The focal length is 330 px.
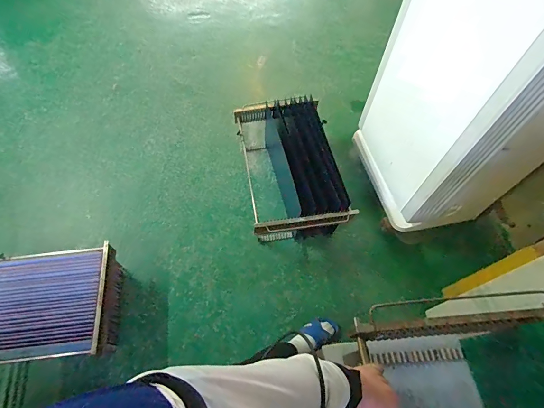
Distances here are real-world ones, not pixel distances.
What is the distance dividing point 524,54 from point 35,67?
8.791 feet

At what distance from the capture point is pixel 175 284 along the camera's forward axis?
4.776 feet

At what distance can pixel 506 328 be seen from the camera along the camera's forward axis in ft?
2.521

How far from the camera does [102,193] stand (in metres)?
1.698

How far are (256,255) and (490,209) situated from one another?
44.90 inches

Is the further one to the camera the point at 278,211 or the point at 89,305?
the point at 278,211

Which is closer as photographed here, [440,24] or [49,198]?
[440,24]

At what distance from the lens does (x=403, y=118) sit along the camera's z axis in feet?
4.504

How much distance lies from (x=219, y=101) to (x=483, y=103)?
1516 millimetres

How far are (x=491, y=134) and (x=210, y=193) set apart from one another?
47.06 inches

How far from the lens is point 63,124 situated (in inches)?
76.28

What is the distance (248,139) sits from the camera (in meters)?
1.885

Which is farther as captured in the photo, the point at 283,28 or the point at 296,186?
the point at 283,28

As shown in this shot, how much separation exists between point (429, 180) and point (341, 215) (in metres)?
0.349

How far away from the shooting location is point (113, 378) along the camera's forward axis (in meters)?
1.212

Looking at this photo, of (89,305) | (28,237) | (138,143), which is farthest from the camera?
(138,143)

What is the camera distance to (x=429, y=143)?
125.1cm

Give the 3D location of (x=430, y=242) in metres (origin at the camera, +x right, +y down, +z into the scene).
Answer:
(0.745, 0.183, 1.610)

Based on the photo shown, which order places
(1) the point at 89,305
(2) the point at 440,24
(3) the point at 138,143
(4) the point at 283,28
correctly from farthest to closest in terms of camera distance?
(4) the point at 283,28, (3) the point at 138,143, (1) the point at 89,305, (2) the point at 440,24

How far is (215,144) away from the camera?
6.254 feet

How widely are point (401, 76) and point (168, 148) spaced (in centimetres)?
125.2

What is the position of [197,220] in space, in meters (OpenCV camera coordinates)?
(-0.379, 0.083, 1.614)

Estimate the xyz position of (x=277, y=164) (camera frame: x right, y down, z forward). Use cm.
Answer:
(2.5, -21.4, 179.1)
